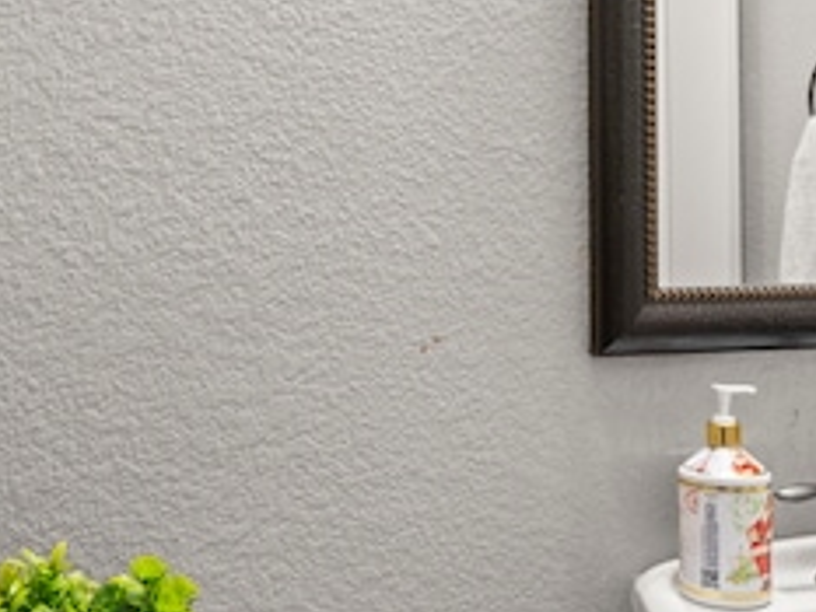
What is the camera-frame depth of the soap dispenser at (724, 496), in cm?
104.7
